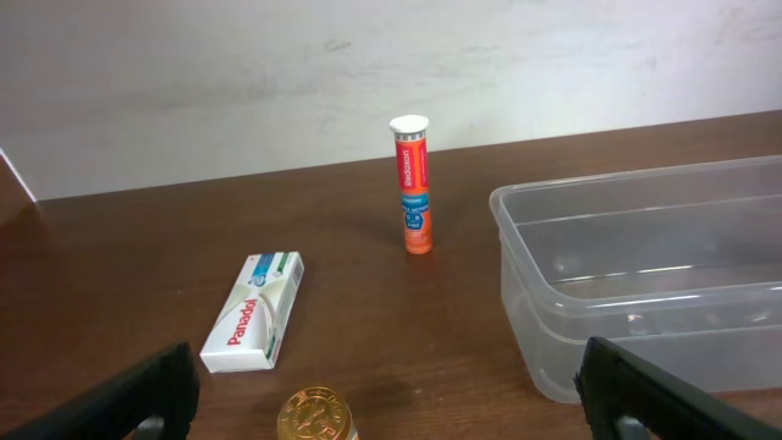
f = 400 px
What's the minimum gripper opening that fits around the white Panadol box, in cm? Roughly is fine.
Roughly 6 centimeters
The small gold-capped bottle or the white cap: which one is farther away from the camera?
The white cap
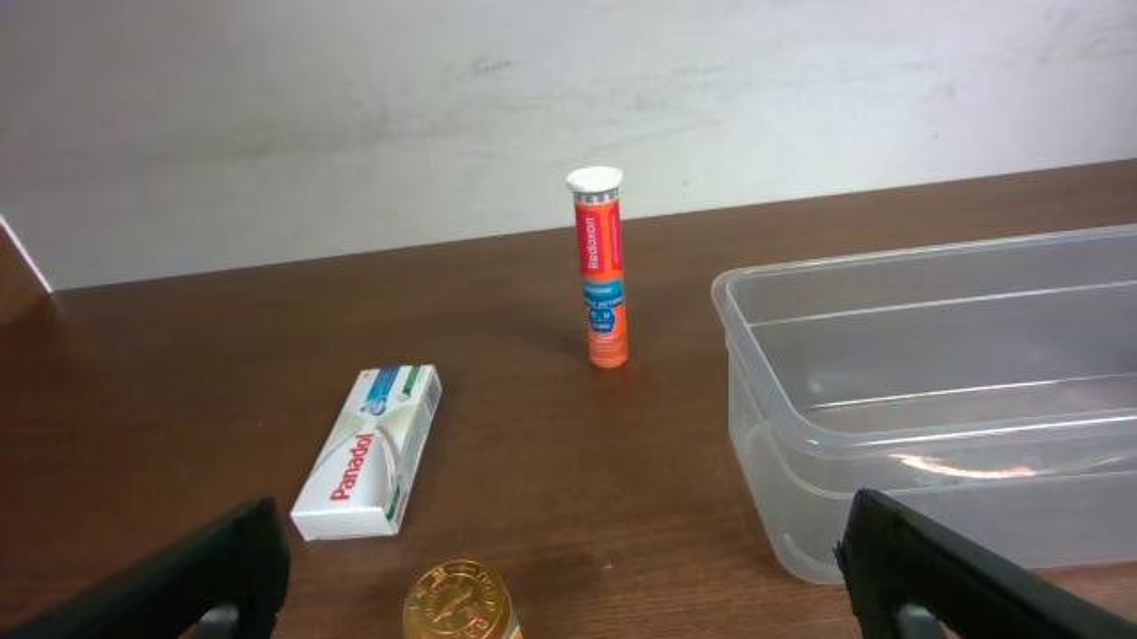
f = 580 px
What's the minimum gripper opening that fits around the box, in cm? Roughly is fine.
Roughly 6 centimeters
